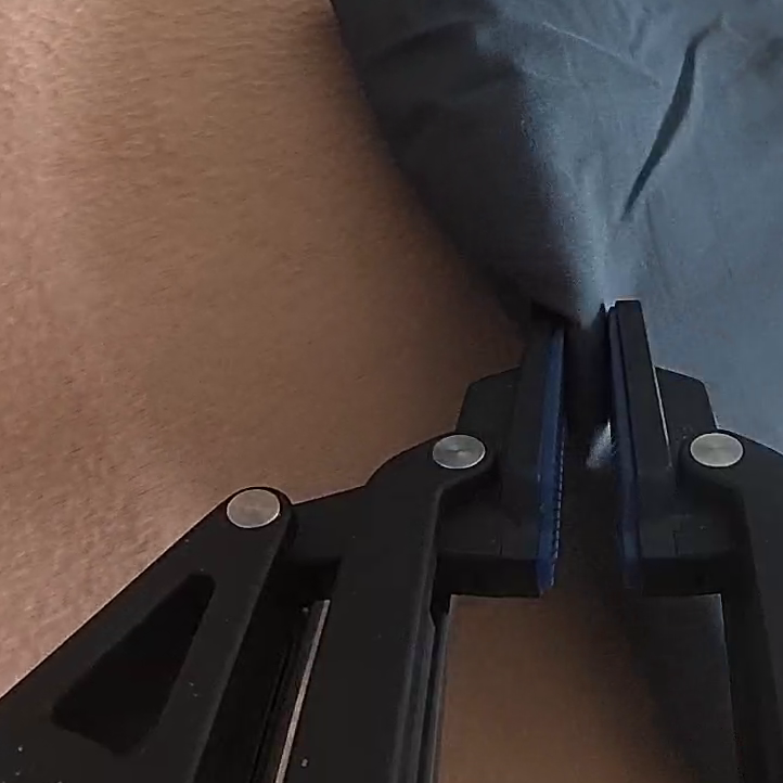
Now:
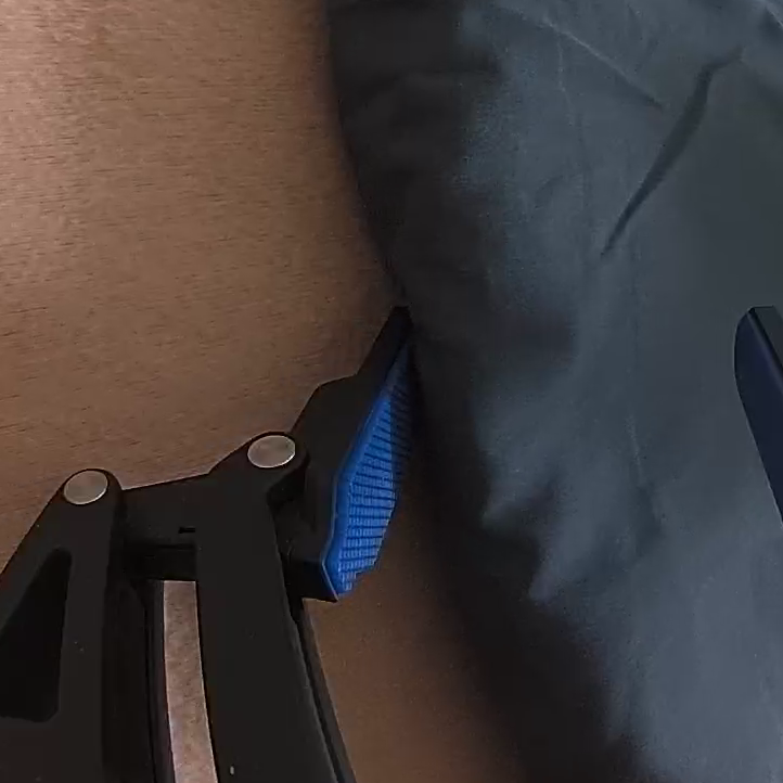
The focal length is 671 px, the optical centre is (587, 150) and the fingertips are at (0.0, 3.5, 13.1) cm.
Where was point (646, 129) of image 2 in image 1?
[648, 105]
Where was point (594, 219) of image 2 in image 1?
[614, 192]
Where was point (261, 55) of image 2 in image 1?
[299, 129]
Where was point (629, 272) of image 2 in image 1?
[648, 236]
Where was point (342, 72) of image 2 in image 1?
[383, 114]
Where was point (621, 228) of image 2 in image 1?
[635, 197]
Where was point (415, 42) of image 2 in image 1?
[440, 71]
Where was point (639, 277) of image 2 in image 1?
[658, 238]
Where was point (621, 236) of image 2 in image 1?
[637, 205]
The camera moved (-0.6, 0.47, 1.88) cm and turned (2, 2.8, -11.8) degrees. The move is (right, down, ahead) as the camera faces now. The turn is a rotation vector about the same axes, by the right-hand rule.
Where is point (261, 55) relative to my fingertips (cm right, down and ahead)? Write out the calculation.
Same point in image 1: (299, 129)
Lens distortion: large, but it has little effect on this depth
With the camera's turn undone = (299, 129) rotated by (-2, -2.8, 11.8) degrees = (268, 89)
Shift in y = 89 - 55 = 34 px
Pixels from centre = 89 - 150 = -61 px
Depth = (focal length · move down - pixels from centre · move ahead) / shift = (671 · 0.47 - (-61) · 1.88) / 34 = (315.37 - (-114.68)) / 34 = 430.05 / 34 = 12.6 cm
Right of the camera ≈ -6.7 cm
Down from the camera ≈ -2.0 cm
Offset = (right, down, depth) - fingertips = (-6.7, -2.0, 12.6) - (0.0, 3.5, 13.1) = (-6.7, -5.5, -0.5) cm
Would the fingertips close on that exact spot? no
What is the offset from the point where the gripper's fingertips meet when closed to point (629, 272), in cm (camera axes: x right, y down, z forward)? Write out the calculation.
Same point in image 1: (648, 236)
Lens distortion: small
With the camera's turn undone = (648, 236) rotated by (-2, -2.8, 11.8) degrees = (594, 267)
Shift in x = 594 - 629 = -35 px
Pixels from centre = 594 - 587 = 7 px
Depth = (focal length · move right - pixels from centre · move ahead) / shift = (671 · (-0.6) - 7 · 1.88) / (-35) = (-402.6 - 13.16) / (-35) = -415.76 / (-35) = 11.9 cm
Right of the camera = (x - centre x) · depth / focal length = (629 - 587) · 11.9 / 671 = 0.7 cm
Down from the camera = (y - centre y) · depth / focal length = (272 - 150) · 11.9 / 671 = 2.2 cm
Offset = (right, down, depth) - fingertips = (0.7, 2.2, 11.9) - (0.0, 3.5, 13.1) = (0.7, -1.3, -1.2) cm
Would the fingertips close on that exact spot? maybe
